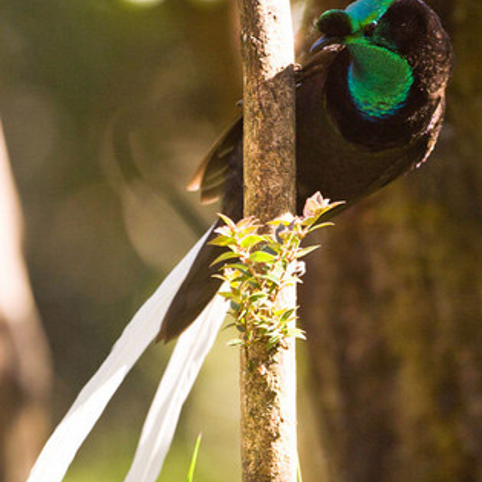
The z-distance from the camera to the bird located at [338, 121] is 85.0 cm.
